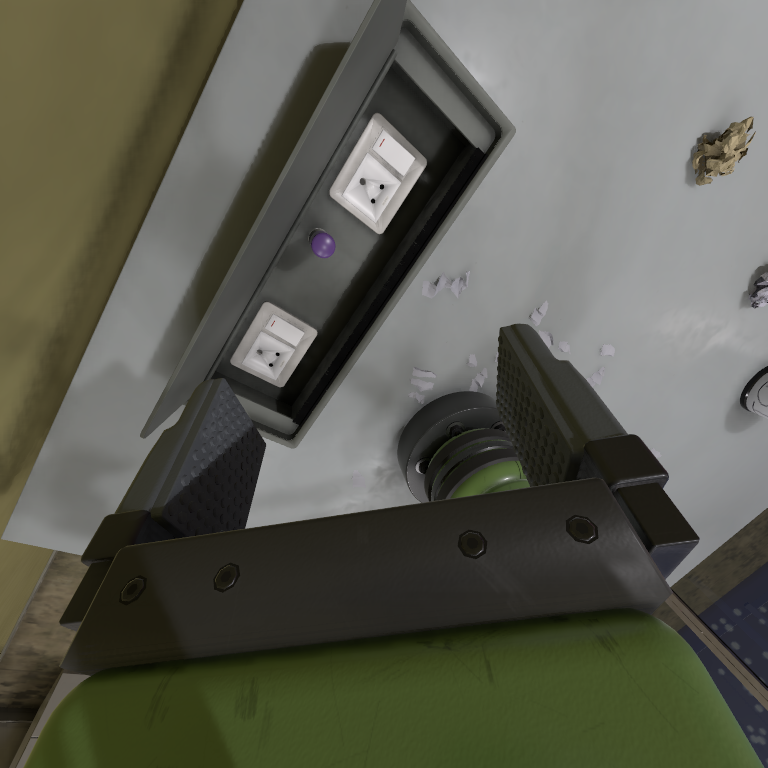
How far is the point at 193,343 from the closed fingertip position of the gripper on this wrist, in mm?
195

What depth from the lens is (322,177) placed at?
0.333m

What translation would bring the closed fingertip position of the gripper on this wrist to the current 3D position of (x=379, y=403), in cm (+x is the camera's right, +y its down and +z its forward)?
(0.0, 2.3, 33.4)

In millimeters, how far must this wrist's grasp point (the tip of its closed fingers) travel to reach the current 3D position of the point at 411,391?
339

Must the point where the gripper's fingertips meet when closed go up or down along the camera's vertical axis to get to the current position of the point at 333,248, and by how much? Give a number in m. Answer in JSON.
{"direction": "up", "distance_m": 0.145}

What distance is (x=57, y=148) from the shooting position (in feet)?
0.707

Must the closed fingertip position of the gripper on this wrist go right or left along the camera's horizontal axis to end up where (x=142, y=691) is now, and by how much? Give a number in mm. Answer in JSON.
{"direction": "left", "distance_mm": 30}

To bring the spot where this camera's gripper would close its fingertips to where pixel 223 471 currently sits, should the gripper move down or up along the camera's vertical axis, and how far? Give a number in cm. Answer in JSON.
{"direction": "down", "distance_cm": 2.5}

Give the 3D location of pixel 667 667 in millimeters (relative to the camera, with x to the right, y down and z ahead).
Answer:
(35, 35, 43)

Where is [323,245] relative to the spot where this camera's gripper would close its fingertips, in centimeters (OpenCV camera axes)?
(-5.7, -14.6, 23.1)

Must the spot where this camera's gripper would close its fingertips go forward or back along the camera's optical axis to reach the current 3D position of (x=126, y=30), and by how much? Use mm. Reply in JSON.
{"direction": "forward", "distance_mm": 86}

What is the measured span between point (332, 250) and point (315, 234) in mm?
24

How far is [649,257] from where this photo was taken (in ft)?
1.506

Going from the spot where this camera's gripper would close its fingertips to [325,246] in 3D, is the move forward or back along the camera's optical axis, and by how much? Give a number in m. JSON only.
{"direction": "forward", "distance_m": 0.232}

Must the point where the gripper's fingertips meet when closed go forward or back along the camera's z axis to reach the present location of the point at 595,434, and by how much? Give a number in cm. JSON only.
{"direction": "back", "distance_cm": 5.4}

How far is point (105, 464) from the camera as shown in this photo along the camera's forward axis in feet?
1.367

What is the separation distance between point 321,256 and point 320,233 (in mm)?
22

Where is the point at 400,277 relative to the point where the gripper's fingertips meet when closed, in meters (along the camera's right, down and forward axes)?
(0.024, -0.125, 0.269)

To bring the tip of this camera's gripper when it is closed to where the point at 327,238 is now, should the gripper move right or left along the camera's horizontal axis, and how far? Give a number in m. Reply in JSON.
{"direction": "left", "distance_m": 0.052}

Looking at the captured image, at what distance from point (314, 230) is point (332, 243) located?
0.068 m
